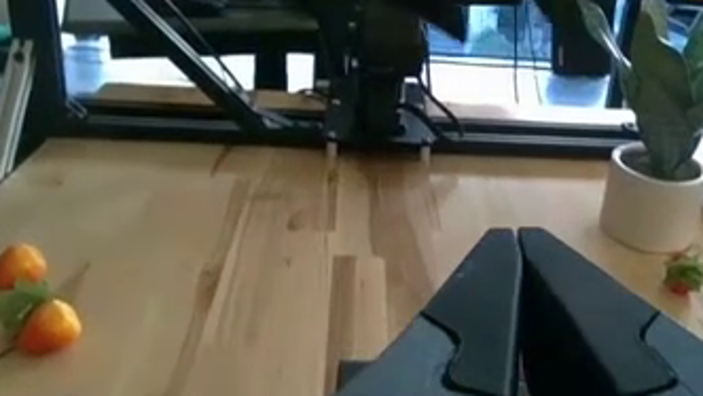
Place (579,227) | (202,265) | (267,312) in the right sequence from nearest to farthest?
1. (267,312)
2. (202,265)
3. (579,227)

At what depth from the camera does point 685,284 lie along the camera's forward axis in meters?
0.555

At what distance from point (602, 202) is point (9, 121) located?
0.609 metres

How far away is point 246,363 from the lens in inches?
19.18

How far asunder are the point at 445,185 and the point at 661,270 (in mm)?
240

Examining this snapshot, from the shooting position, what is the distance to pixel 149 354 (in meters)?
0.495

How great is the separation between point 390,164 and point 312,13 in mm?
416

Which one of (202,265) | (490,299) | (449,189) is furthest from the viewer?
(449,189)

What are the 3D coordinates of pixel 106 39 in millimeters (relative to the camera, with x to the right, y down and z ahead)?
(-345, -230, 1025)

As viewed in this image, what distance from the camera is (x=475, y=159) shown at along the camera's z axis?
2.596ft

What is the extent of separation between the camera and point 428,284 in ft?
1.875

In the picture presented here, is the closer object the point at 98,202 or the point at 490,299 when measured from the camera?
the point at 490,299

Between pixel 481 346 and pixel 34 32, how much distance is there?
775 mm

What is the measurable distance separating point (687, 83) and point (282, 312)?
378mm

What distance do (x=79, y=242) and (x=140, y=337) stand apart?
14.5cm

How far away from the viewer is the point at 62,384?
0.470 m

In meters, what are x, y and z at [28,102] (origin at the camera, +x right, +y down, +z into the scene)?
(-0.331, -0.102, 0.763)

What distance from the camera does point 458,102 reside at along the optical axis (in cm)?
93.0

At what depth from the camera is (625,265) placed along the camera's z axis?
1.972 feet

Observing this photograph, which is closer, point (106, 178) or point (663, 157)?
point (663, 157)

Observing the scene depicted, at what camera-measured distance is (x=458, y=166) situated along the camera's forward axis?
77.9 cm

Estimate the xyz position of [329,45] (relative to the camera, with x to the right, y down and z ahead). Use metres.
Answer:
(-0.032, -0.242, 1.085)

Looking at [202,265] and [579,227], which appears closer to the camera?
[202,265]
